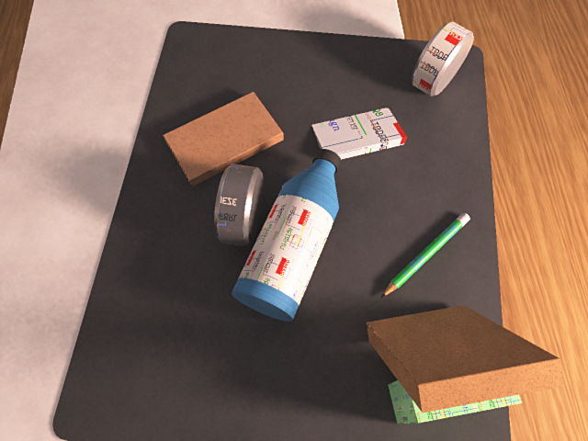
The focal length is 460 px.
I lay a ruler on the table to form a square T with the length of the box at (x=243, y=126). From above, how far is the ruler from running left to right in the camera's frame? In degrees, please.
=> about 59 degrees
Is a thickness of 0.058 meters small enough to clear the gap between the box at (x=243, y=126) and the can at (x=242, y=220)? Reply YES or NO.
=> NO
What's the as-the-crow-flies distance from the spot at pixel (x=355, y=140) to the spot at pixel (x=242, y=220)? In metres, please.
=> about 0.193 meters
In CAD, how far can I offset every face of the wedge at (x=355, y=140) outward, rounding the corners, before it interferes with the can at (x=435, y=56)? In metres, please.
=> about 0.041 meters
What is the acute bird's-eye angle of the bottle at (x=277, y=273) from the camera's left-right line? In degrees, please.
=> about 68 degrees
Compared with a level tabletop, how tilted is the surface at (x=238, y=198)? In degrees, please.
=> about 16 degrees
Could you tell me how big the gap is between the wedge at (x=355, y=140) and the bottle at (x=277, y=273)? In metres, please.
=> about 0.011 meters
